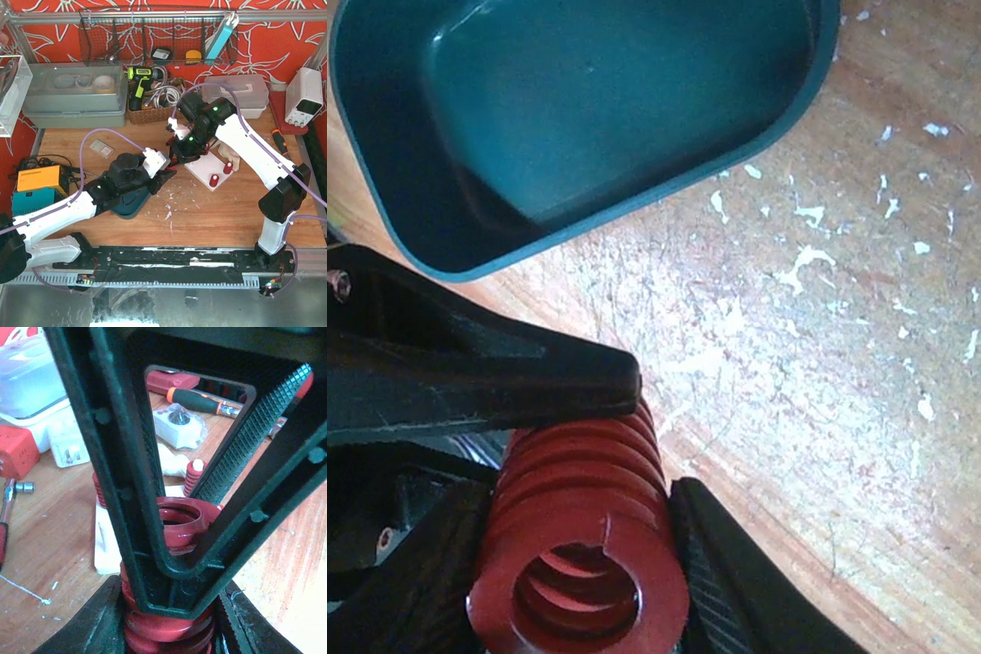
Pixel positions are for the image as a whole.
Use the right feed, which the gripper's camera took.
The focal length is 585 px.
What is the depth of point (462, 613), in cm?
7.7
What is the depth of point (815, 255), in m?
0.276
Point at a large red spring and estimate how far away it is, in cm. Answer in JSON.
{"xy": [577, 541], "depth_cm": 7.5}
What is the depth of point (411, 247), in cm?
32.3
